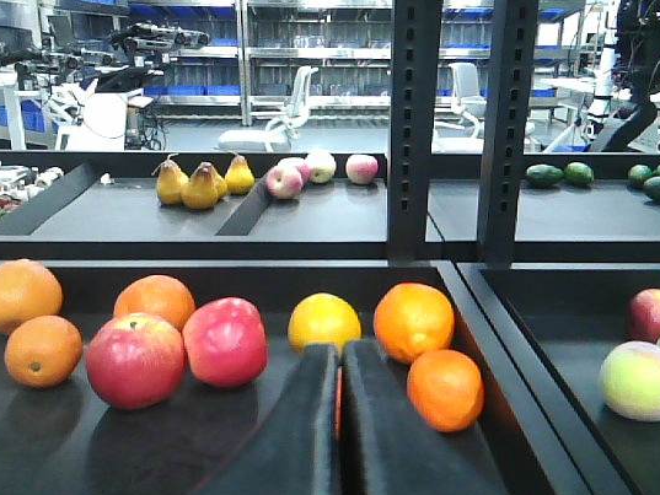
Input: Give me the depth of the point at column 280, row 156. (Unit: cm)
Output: 156.0 cm.
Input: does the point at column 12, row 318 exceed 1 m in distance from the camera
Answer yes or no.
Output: No.
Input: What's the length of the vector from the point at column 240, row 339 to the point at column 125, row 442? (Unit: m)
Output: 0.139 m.
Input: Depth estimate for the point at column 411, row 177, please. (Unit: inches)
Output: 31.9 in.
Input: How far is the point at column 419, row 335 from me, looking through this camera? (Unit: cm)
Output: 66.2 cm.
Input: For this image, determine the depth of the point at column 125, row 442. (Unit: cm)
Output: 57.0 cm.
